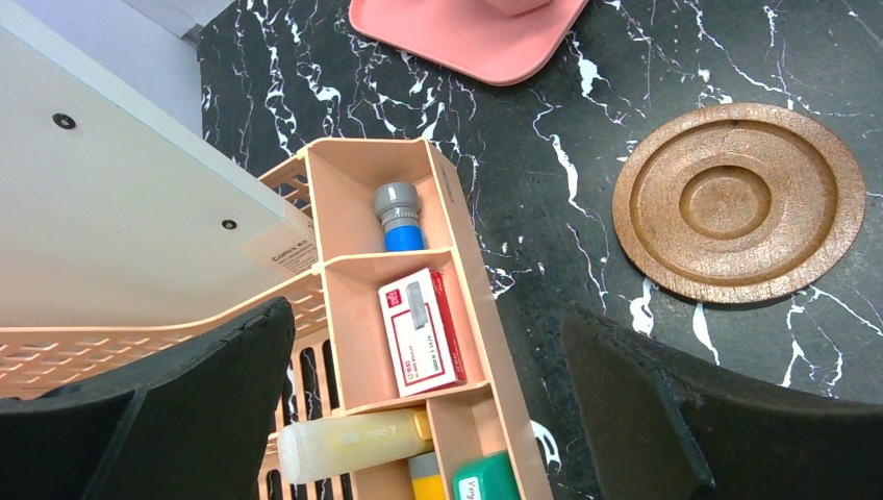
**Question:** Gripper fingertips — closer to the peach desk organizer at (x=332, y=176) or the small box at (x=424, y=348)? Return JSON.
**Answer:** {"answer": "small box"}

**Question:** How far does the TCP still need to travel forward to reach the level of the ringed brown coaster at (x=740, y=190) in millimetres? A rough figure will do. Return JSON.
**Answer:** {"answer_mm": 92}

**Question:** To grab the ringed brown coaster at (x=740, y=190), do I steer left or right? Return JSON.
**Answer:** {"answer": "right"}

